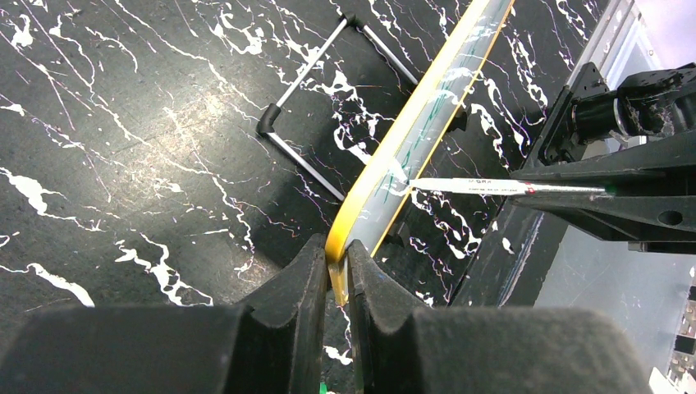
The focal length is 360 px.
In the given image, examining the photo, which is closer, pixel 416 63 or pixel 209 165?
pixel 209 165

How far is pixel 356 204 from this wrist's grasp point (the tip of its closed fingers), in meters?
0.042

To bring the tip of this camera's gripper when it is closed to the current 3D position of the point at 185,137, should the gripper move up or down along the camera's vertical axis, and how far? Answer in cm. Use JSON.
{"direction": "up", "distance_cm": 6.5}

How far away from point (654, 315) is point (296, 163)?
681 millimetres

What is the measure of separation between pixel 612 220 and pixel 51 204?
0.360 meters

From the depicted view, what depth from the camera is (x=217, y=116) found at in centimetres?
27.9

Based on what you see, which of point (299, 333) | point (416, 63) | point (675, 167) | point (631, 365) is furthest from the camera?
point (416, 63)

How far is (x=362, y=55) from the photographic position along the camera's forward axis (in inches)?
13.57

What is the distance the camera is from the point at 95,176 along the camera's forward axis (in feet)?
0.784

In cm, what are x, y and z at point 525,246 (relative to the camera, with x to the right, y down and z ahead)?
(23.3, 5.8, 44.7)

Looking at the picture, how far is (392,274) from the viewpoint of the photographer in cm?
35.1

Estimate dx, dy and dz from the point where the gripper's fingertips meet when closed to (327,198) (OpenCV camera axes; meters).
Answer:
(-0.010, -0.020, 0.171)

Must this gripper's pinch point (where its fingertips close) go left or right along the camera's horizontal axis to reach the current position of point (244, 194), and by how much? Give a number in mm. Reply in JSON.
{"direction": "left", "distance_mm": 76}

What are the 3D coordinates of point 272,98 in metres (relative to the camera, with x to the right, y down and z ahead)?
(-0.059, -0.086, 0.300)

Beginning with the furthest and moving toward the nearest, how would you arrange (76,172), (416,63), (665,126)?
(665,126) > (416,63) > (76,172)

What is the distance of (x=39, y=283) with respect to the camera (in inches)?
8.77

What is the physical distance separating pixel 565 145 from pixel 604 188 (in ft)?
1.021

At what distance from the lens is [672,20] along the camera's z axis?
1.962 feet

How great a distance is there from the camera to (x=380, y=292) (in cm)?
8.8

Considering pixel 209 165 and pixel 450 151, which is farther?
pixel 450 151

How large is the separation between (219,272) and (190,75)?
0.502ft

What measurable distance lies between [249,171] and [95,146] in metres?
0.106

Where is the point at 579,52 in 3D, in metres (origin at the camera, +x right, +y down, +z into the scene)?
(0.356, -0.222, 0.523)

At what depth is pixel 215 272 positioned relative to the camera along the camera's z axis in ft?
0.895

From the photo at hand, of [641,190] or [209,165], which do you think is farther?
[209,165]

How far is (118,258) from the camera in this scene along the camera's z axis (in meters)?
0.243

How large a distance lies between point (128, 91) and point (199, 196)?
89mm
